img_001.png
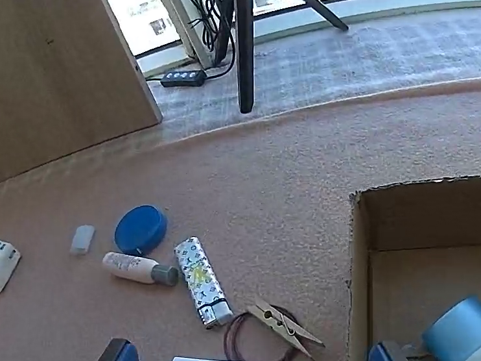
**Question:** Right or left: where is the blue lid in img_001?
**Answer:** left

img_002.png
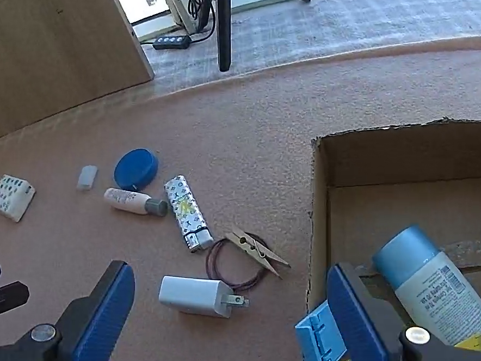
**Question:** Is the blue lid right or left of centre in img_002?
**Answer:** left

